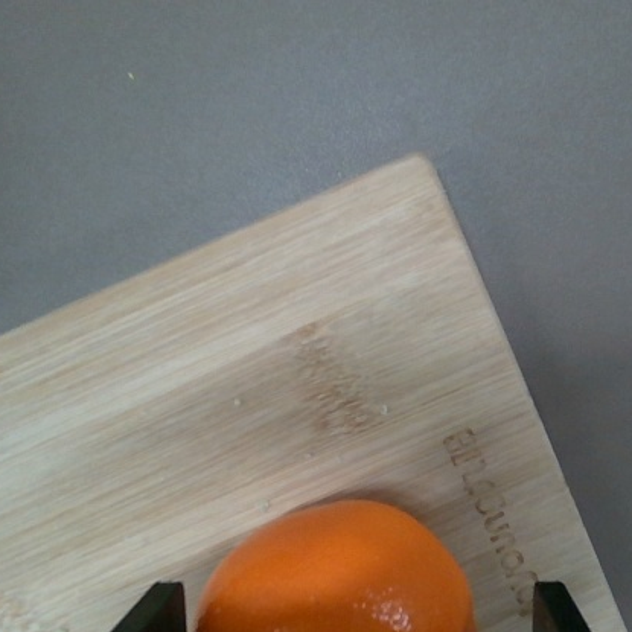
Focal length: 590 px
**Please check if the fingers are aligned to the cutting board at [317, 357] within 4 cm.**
no

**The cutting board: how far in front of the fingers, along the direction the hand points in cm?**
2.3 cm

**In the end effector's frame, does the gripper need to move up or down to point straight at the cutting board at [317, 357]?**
up

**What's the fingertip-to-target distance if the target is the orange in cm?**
2.5 cm

